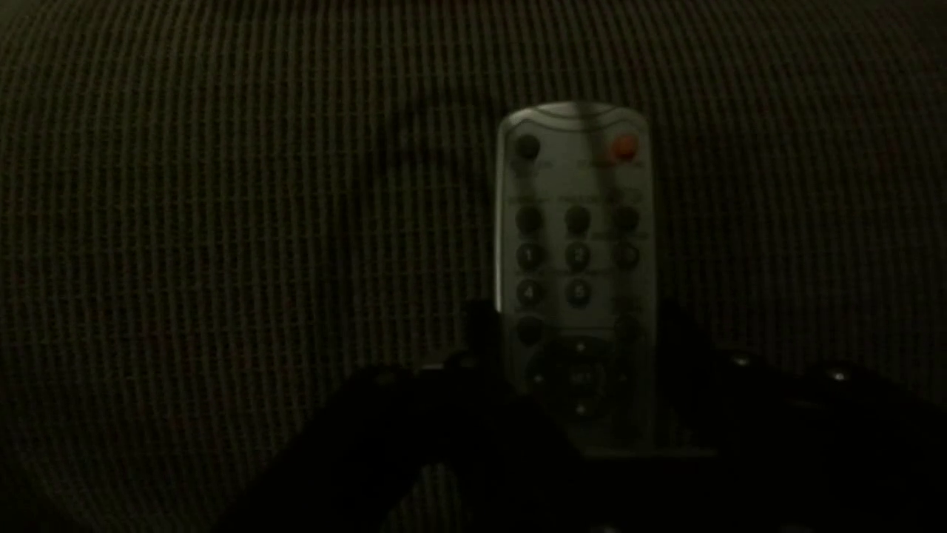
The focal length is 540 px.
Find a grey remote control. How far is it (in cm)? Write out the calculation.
Pixel: (577, 276)
Edges: (496, 279), (655, 279)
Size in the image = 655 − 496 = 159 px
Real size ≈ 4.6 cm
Depth = focal length × real size / size in the image = 540 × 4.6 / 159 = 15.6 cm
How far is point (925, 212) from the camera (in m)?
0.190
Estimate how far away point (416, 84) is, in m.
0.195
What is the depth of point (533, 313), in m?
0.154
